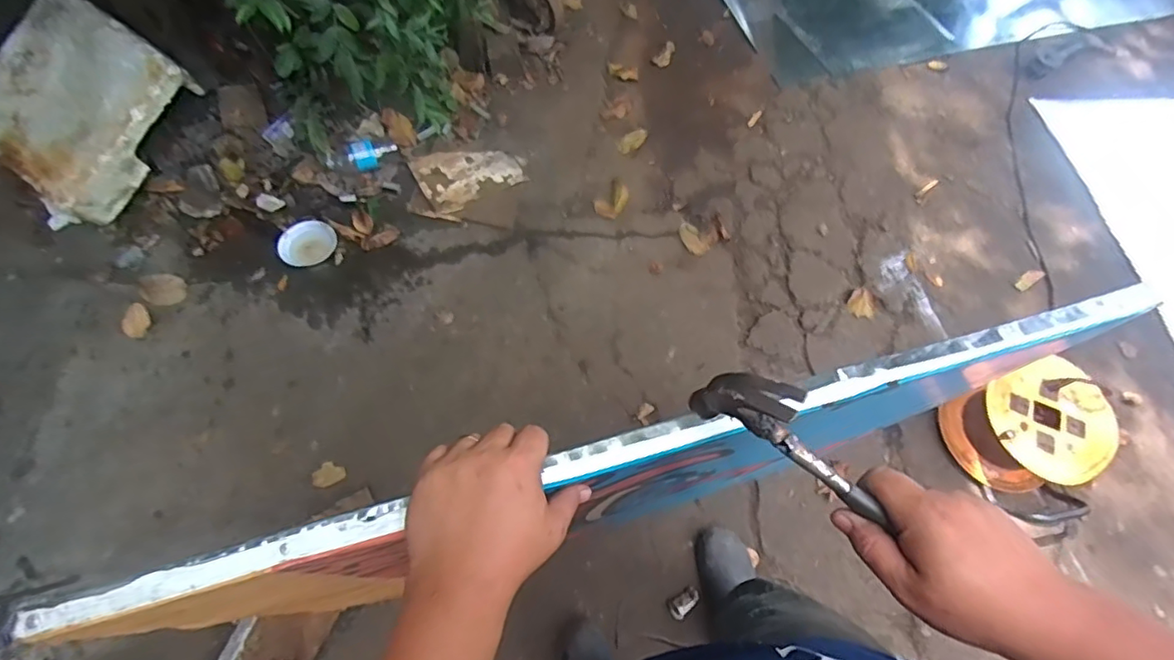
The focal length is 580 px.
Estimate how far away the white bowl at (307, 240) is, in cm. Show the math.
Edge pixels: (277, 243), (338, 243)
True size: about 16.0 cm
Size in the image = 338 - 277 = 61 px
Distance from the camera = focal length * true size / size in the image = 580 * 16.0 / 61 = 152.1 cm
